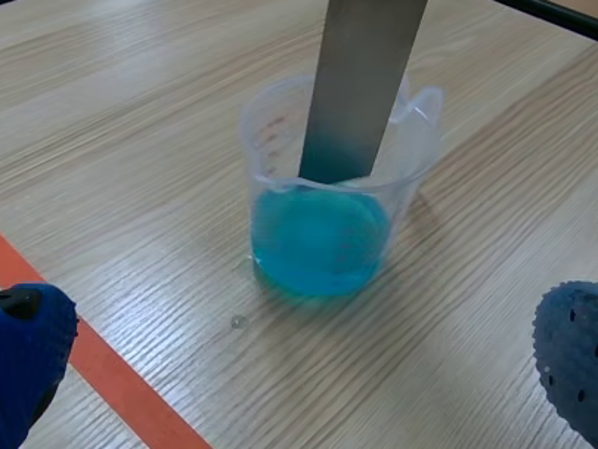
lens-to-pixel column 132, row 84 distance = 449 millimeters
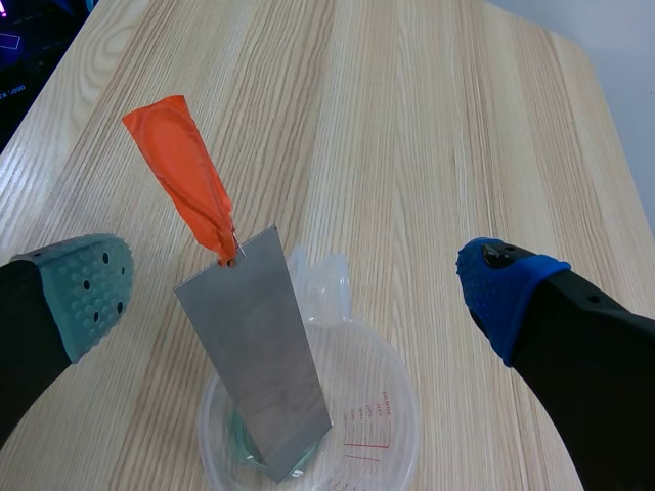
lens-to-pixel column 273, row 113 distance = 344 millimeters
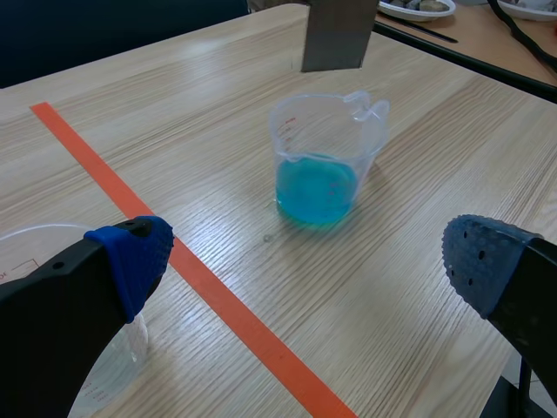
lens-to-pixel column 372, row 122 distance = 287 millimeters
